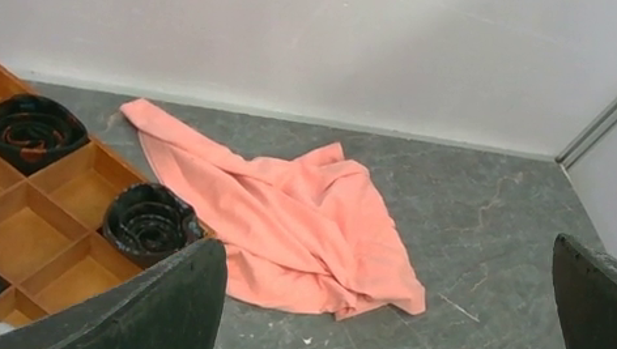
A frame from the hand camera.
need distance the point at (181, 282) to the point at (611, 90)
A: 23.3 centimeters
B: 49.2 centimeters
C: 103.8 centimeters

C

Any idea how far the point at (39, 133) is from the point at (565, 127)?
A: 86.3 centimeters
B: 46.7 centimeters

A

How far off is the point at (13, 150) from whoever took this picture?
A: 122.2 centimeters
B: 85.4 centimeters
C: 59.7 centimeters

C

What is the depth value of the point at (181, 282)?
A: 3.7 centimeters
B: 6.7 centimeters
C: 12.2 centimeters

C

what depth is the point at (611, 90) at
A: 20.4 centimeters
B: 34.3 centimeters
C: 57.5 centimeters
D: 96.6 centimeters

D

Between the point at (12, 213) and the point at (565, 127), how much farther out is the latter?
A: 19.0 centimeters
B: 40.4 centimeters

B

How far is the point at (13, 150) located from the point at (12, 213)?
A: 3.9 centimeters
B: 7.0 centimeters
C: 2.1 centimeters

B

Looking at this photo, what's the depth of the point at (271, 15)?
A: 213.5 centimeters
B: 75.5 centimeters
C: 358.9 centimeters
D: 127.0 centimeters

B

